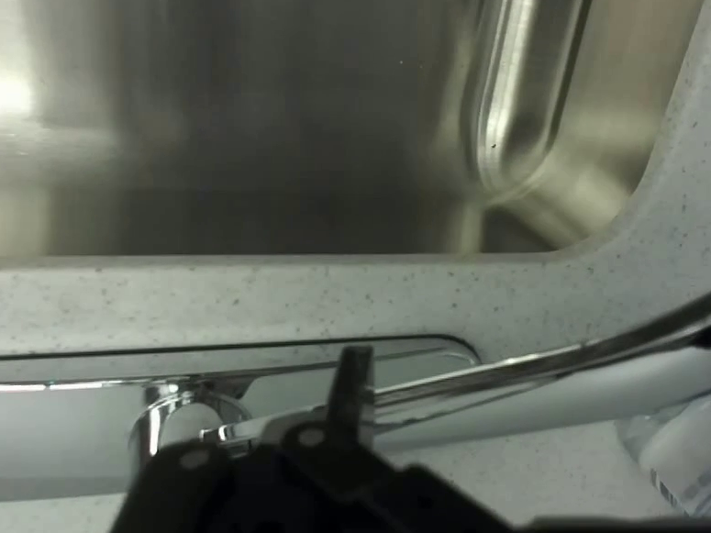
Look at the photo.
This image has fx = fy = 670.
<question>Give the depth of the point at [435, 77] relative to the camera.</question>
<answer>About 38.7 cm from the camera.</answer>
<question>Which is closer to where the photo was taken from, the point at [552, 203] or the point at [203, 251]?</question>
<answer>The point at [203, 251] is in front.</answer>
<question>Give the 3D distance separating the point at [449, 22] and the point at [552, 203].</question>
<answer>My estimate is 12.3 cm.</answer>
<question>From the camera, how far is the point at [449, 22]?</question>
<answer>Estimated at 37.7 cm.</answer>
<question>How far is the point at [674, 165] from me, looking through this camera?</question>
<answer>Around 28.0 cm.</answer>
<question>what is distance between the point at [435, 77] and the point at [219, 72]</question>
<answer>Straight line: 11.9 cm.</answer>
<question>Is the camera closer to the point at [219, 72] than to the point at [438, 507]?</question>
<answer>no</answer>
<question>Using depth, how far is the point at [438, 507] from the point at [674, 165]?</question>
<answer>roughly 24.1 cm</answer>
